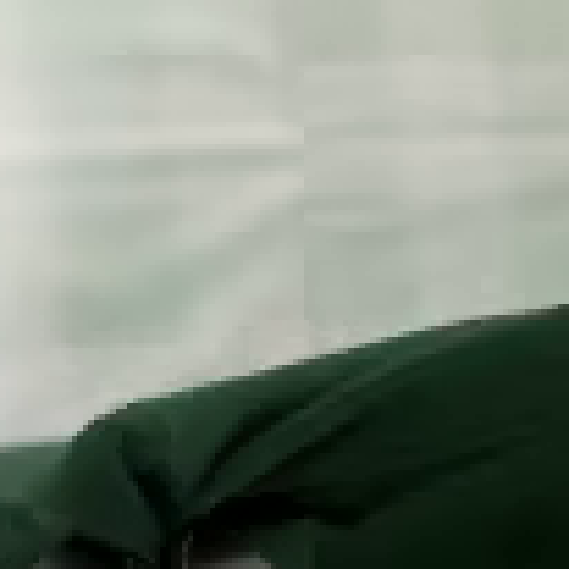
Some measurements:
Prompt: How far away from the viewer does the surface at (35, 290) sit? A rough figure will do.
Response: The range from the camera to the surface at (35, 290) is 37 cm.

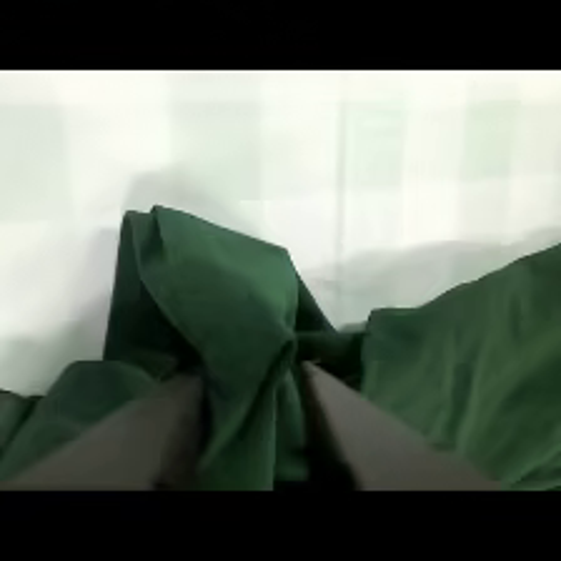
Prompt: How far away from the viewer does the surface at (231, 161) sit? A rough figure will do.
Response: The range from the camera to the surface at (231, 161) is 24 cm.

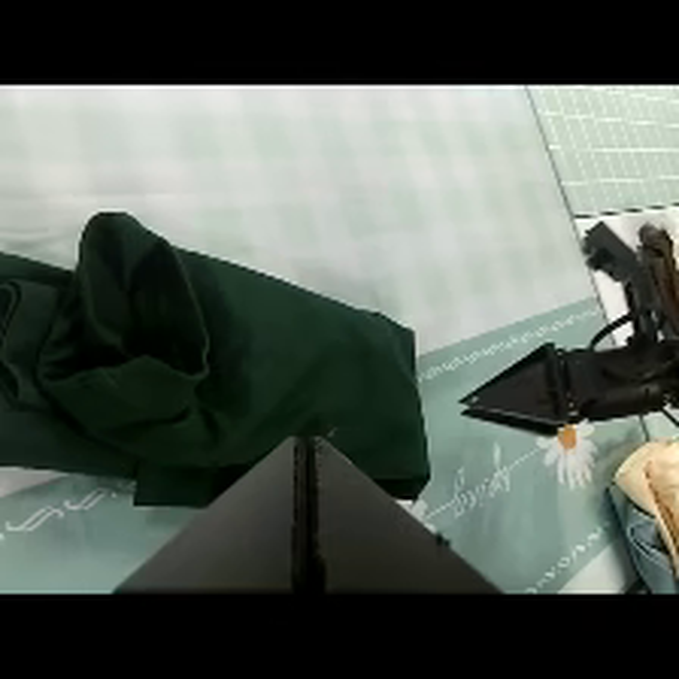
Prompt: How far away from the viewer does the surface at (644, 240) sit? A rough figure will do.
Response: The range from the camera to the surface at (644, 240) is 104 cm.

